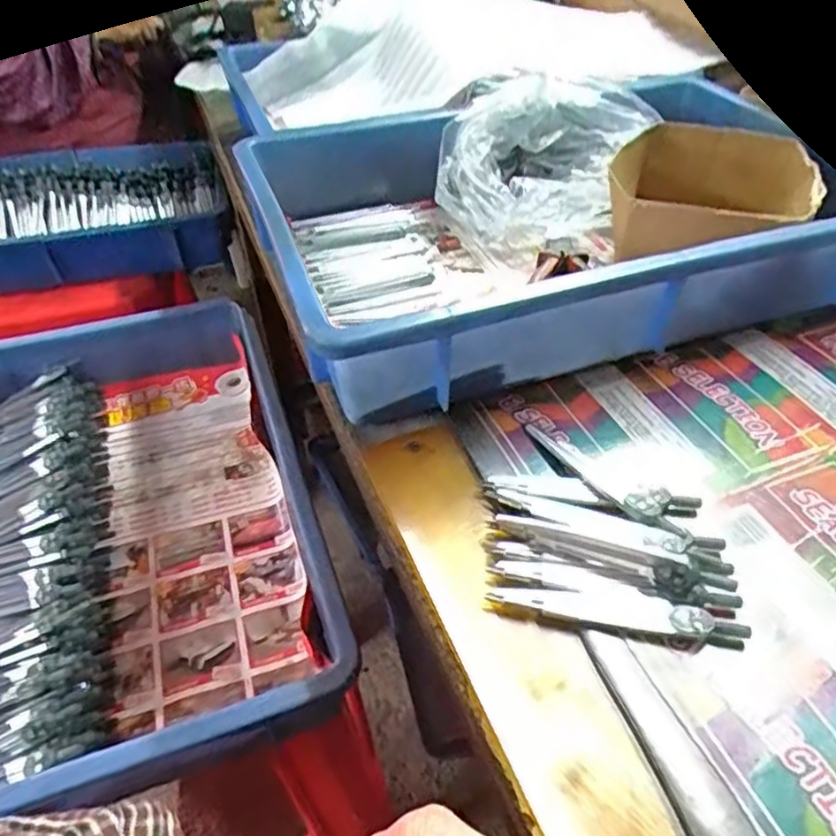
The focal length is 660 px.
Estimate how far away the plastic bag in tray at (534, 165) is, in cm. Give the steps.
Opposite edges: (449, 122), (662, 122)
True size ≈ 17.3 cm
Size in pixels = 662 - 449 = 213 px
Depth = focal length * true size / size in pixels = 660 * 17.3 / 213 = 53.6 cm
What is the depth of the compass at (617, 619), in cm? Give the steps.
Opposite edges: (488, 590), (750, 637)
True size ≈ 11.8 cm
Size in pixels = sqrt((750 - 488)^2 + (637 - 590)^2) = 266 px
Depth = focal length * true size / size in pixels = 660 * 11.8 / 266 = 29.3 cm
